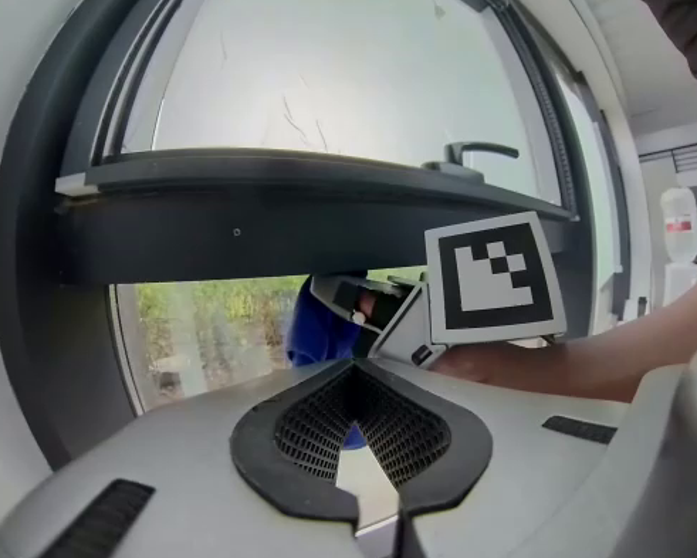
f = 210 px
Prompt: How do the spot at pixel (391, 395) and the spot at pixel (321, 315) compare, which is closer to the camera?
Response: the spot at pixel (391, 395)

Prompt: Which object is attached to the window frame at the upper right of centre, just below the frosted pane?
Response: It is a dark window handle.

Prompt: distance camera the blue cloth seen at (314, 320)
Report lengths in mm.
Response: about 196 mm

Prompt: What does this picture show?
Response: A wide-angle view from a gripper facing a dark-framed window, with a person's arm holding another device with a square black-and-white marker against a blue cloth near the lower pane.

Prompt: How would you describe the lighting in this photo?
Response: Bright daylight through the window

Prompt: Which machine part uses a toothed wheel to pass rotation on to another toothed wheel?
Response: A gear does this by meshing its teeth with those of another gear.

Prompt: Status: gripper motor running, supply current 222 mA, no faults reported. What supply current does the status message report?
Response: The reported supply current is 222 mA.

